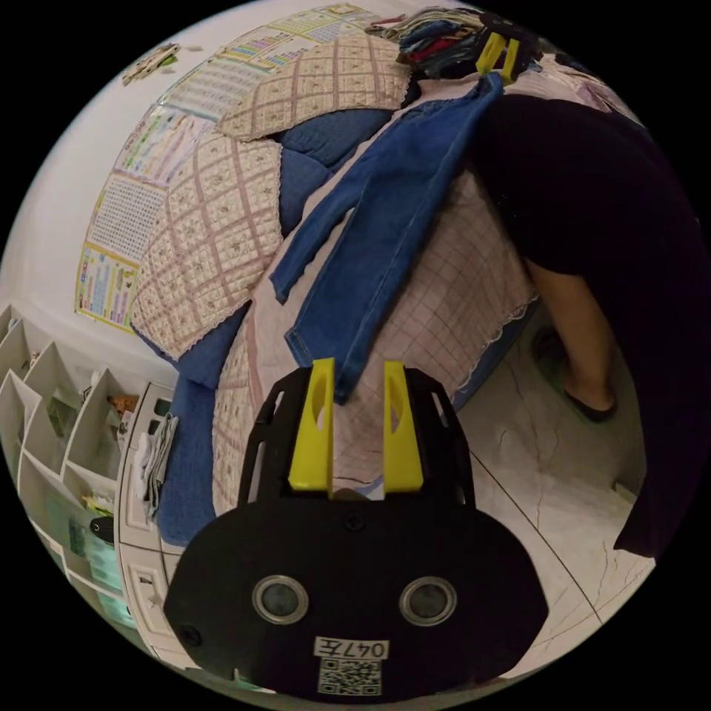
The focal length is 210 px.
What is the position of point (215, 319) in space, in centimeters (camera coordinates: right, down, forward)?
(-58.4, -17.4, 72.8)

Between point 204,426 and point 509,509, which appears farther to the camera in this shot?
point 204,426

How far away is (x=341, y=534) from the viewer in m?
0.044

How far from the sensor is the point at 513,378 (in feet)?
2.023

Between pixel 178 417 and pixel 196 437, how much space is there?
133 mm

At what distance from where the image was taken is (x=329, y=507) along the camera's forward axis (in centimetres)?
5.0

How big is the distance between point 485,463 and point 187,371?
1351 mm

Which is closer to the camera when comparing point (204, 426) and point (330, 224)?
point (330, 224)

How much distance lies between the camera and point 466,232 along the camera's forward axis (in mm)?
202

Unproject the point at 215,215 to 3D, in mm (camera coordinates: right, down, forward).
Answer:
(-544, -556, 565)

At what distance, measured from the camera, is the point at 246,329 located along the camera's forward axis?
2.148 ft

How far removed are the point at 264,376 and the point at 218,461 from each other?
0.457 m

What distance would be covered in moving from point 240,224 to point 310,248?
473mm

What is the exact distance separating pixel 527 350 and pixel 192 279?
131.2 cm

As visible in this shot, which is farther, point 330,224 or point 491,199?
point 330,224

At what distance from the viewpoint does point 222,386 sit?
2.652ft

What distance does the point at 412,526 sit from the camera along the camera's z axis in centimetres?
4.5

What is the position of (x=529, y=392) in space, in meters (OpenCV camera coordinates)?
(0.586, 0.102, 0.564)

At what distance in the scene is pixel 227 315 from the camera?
0.738m

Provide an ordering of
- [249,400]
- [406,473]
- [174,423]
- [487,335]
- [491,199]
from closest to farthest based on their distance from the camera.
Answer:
[406,473] < [491,199] < [487,335] < [249,400] < [174,423]

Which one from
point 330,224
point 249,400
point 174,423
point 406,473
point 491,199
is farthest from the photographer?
point 174,423

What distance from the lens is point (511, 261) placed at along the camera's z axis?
226mm

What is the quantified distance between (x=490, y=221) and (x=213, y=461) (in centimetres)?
101.7
